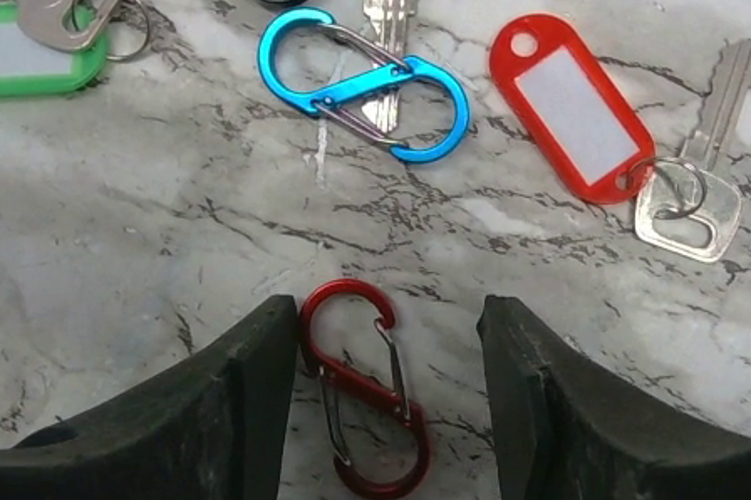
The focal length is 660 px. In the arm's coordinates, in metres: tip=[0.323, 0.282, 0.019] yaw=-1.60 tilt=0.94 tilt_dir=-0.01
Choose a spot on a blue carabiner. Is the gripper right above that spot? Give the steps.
Blue carabiner: pixel (396, 69)
Going straight down, the gripper lands at: (391, 307)
Error right in the image: about 0.001 m
Error up in the image: about 0.053 m
Image right, in the arm's axes = (cos(yaw), sin(yaw)) = (cos(-1.60), sin(-1.60)) = (-0.029, -1.000)
Image up, in the arm's axes = (-sin(yaw), cos(yaw)) = (1.000, -0.029)
Move = error right * image right + error up * image up = 0.001 * (-0.029, -1.000) + 0.053 * (1.000, -0.029) = (0.053, -0.003) m
New position = tip + move = (0.323, 0.282) + (0.053, -0.003) = (0.376, 0.279) m
Length of the move = sqrt(0.053^2 + (-0.003)^2) = 0.053 m
Lined up (within 0.02 m)? 0.053 >= 0.02, so no
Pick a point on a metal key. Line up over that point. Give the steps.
Metal key: pixel (657, 203)
Going straight down, the gripper lands at: (391, 307)
Error right in the image: about 0.061 m
Error up in the image: about 0.023 m
Image right, in the arm's axes = (cos(yaw), sin(yaw)) = (cos(-1.60), sin(-1.60)) = (-0.029, -1.000)
Image up, in the arm's axes = (-sin(yaw), cos(yaw)) = (1.000, -0.029)
Move = error right * image right + error up * image up = 0.061 * (-0.029, -1.000) + 0.023 * (1.000, -0.029) = (0.021, -0.062) m
New position = tip + move = (0.323, 0.282) + (0.021, -0.062) = (0.344, 0.220) m
Length of the move = sqrt(0.021^2 + (-0.062)^2) = 0.065 m
Lined up already (within 0.02 m)? 0.065 >= 0.02, so no
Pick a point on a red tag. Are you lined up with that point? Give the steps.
Red tag: pixel (557, 89)
Going straight down, the gripper lands at: (391, 307)
Error right in the image: about 0.039 m
Error up in the image: about 0.049 m
Image right, in the arm's axes = (cos(yaw), sin(yaw)) = (cos(-1.60), sin(-1.60)) = (-0.029, -1.000)
Image up, in the arm's axes = (-sin(yaw), cos(yaw)) = (1.000, -0.029)
Move = error right * image right + error up * image up = 0.039 * (-0.029, -1.000) + 0.049 * (1.000, -0.029) = (0.048, -0.040) m
New position = tip + move = (0.323, 0.282) + (0.048, -0.040) = (0.371, 0.242) m
Length of the move = sqrt(0.048^2 + (-0.040)^2) = 0.062 m
Lined up (within 0.02 m)? 0.062 >= 0.02, so no
